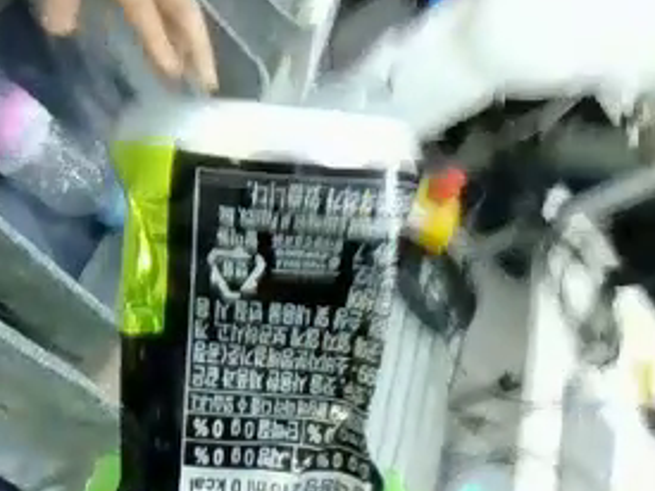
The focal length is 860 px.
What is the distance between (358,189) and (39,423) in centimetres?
37.4

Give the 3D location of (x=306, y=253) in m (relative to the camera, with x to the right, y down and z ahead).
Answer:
(-0.003, 0.001, 0.128)

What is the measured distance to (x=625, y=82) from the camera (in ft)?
2.65

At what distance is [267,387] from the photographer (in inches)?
5.12

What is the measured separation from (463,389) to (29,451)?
803 millimetres

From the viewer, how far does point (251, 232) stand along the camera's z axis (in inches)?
4.97

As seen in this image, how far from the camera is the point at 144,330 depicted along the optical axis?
12.8 cm

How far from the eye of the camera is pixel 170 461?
129 mm

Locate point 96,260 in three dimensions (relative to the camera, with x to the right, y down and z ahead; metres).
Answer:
(-0.158, 0.010, 0.578)

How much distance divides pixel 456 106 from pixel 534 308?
347 mm

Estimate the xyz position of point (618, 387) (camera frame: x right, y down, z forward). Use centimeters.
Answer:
(43.8, 20.2, 123.1)

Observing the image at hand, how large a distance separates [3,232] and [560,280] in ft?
3.09

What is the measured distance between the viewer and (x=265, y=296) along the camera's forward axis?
128 mm

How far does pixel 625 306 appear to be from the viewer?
4.468ft

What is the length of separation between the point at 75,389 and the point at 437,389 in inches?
29.45

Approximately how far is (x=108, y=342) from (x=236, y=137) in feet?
1.26

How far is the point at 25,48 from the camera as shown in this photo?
60.3 cm

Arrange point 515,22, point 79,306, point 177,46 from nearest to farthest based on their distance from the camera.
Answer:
point 79,306, point 177,46, point 515,22

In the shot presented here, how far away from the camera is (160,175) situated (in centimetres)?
12.4

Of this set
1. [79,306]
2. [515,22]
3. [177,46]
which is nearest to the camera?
[79,306]

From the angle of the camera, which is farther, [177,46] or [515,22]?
[515,22]
